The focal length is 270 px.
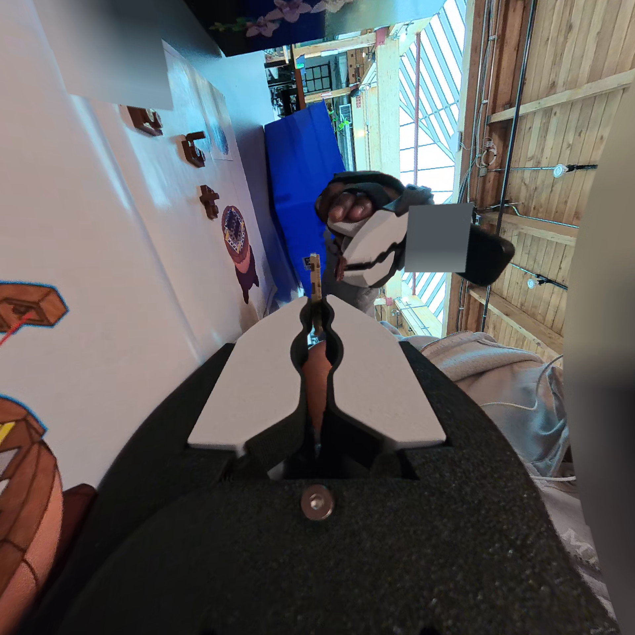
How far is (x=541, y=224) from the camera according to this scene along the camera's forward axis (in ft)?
10.17

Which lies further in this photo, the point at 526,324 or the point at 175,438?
the point at 526,324

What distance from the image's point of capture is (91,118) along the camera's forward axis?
2.82 inches

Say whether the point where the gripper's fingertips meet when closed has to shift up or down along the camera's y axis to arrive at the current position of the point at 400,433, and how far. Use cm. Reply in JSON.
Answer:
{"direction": "down", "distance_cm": 3.7}

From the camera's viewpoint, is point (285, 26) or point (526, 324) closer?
point (285, 26)

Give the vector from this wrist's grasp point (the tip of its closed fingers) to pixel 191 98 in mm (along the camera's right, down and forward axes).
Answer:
(-71, -114, 6)

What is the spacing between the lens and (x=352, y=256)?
0.578 ft

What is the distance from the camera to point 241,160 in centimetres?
25.1

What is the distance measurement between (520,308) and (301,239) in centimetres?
444.6

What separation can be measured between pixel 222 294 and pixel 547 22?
483.3 centimetres

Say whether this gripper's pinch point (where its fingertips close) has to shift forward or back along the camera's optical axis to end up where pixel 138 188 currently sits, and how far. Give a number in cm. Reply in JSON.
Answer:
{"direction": "back", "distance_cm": 5.3}

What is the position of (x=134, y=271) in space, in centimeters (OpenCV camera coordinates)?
(-5.2, -1.3, 7.6)

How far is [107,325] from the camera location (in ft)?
0.21

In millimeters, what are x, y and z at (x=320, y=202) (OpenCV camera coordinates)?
(3, -113, 263)

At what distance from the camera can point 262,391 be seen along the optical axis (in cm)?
7.7

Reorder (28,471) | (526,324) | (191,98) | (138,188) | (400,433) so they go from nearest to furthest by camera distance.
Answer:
(28,471)
(400,433)
(138,188)
(191,98)
(526,324)

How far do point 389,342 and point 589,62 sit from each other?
4.22 metres

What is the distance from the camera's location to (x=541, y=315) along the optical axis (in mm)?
3434

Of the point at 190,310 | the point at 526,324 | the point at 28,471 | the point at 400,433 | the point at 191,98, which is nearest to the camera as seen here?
the point at 28,471

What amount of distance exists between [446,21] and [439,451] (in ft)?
21.21

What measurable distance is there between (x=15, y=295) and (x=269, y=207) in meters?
0.35

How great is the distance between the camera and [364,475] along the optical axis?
0.10 m

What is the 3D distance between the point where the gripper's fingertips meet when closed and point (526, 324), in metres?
4.30

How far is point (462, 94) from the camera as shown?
11.671ft

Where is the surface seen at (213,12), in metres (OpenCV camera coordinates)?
(-0.070, -0.205, 0.179)

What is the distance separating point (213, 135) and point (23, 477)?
0.20 meters

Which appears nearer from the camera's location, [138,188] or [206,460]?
[206,460]
